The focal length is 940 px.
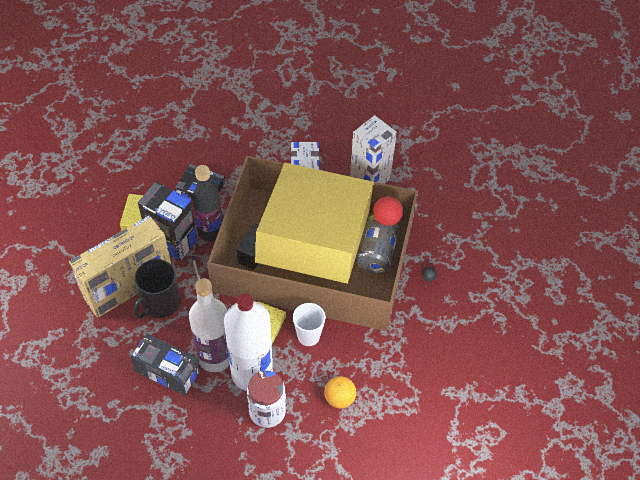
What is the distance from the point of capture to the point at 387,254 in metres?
2.07

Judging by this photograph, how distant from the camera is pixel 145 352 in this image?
1.93 metres

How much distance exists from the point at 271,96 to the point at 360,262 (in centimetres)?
56.6

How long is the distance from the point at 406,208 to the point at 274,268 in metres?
0.33

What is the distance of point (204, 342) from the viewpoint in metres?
1.87

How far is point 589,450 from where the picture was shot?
1.91 meters

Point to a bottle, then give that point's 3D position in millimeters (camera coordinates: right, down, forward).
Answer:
[248, 339], at (-135, 187, 1767)

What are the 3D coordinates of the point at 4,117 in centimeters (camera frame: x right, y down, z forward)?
(-79.0, -30.7, 235.1)

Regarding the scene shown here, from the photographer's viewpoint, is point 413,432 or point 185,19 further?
point 185,19

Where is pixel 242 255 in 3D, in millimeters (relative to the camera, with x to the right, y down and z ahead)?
(-172, 34, 2089)

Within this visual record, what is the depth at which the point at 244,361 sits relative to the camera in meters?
1.84

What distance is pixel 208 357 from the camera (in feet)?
6.32

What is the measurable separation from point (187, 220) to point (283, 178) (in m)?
0.23

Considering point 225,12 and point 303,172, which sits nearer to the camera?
point 303,172

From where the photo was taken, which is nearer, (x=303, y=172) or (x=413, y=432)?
(x=413, y=432)

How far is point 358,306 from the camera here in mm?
1985

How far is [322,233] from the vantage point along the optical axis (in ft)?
6.45

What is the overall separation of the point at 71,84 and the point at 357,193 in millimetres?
858
